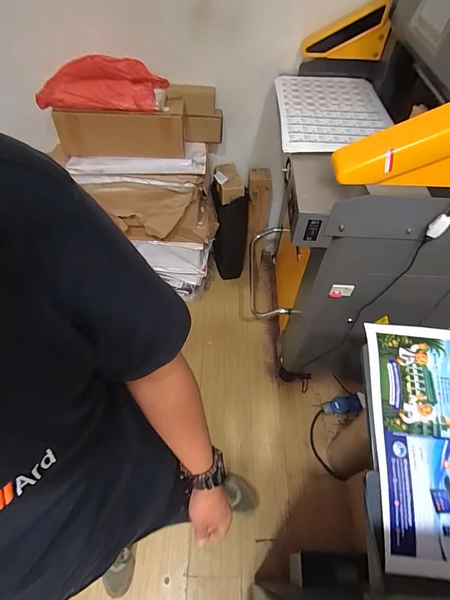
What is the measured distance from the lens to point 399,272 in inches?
35.77

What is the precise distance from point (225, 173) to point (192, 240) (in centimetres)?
35.3

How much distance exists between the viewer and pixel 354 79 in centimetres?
120.9

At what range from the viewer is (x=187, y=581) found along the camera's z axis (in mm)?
1080

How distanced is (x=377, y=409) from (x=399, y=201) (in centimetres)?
44.6

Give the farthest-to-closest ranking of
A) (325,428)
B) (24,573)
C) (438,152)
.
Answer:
(325,428)
(438,152)
(24,573)

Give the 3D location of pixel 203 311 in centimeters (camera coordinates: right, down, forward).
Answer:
(-11.2, 5.9, 174.0)

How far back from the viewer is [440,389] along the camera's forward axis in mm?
722

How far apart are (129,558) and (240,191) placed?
1.41 m

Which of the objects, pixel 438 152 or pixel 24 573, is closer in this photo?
pixel 24 573

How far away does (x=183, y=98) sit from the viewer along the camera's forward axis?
4.243 ft

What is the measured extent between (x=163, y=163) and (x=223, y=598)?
58.44 inches

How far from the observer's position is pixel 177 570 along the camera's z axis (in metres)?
1.09

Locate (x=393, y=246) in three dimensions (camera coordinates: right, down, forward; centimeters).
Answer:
(42.7, -13.5, 82.8)

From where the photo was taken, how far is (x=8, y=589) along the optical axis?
0.24 m

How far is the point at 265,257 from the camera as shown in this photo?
2007 mm

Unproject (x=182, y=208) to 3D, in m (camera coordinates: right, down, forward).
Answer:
(-0.172, -0.370, 1.325)

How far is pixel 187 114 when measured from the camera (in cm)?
131.4

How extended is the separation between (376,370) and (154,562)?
3.261 feet

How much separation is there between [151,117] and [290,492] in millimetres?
1473

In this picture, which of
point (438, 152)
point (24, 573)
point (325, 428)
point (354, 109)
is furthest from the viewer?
point (325, 428)

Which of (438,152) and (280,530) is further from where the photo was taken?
(280,530)

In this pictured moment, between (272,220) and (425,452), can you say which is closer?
(425,452)
